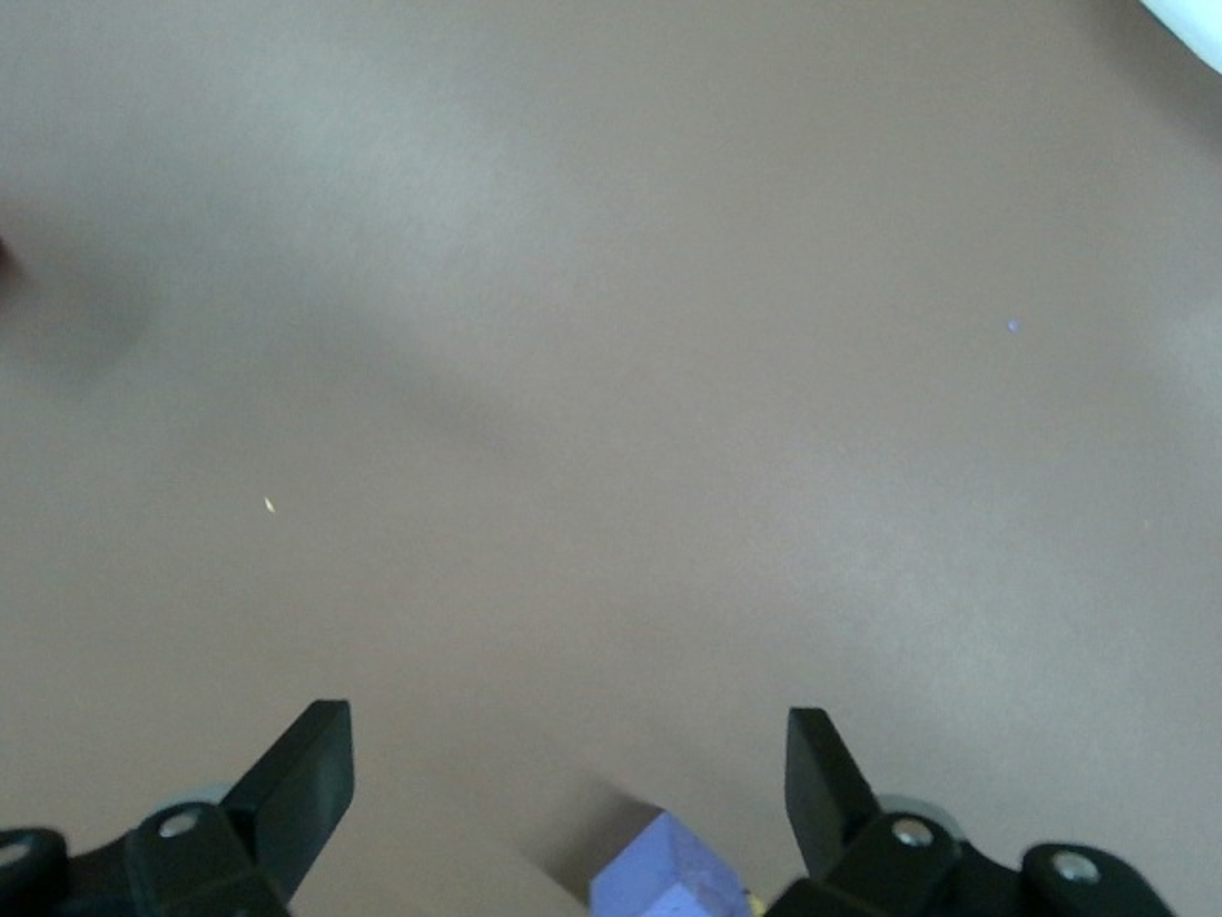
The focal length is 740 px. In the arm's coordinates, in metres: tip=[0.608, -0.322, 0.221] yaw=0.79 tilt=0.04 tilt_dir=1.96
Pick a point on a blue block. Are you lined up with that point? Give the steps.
Blue block: at (663, 877)
Spot straight below the gripper: (592, 562)
Offset right in the image ≈ 0.031 m
Offset up in the image ≈ -0.144 m
Image right, in the arm's axes = (cos(yaw), sin(yaw)) = (cos(0.79), sin(0.79)) = (0.704, 0.710)
Image up, in the arm's axes = (-sin(yaw), cos(yaw)) = (-0.710, 0.704)
Move = offset right × image right + offset up × image up = 0.031 × (0.704, 0.710) + (-0.144) × (-0.710, 0.704) = (0.124, -0.079) m
Target = tip + move = (0.608, -0.322) + (0.124, -0.079) = (0.732, -0.401) m
Distance to move = √(0.124² + (-0.079)²) = 0.147 m
Lined up (within 0.02 m)? 0.147 ≥ 0.02, so no
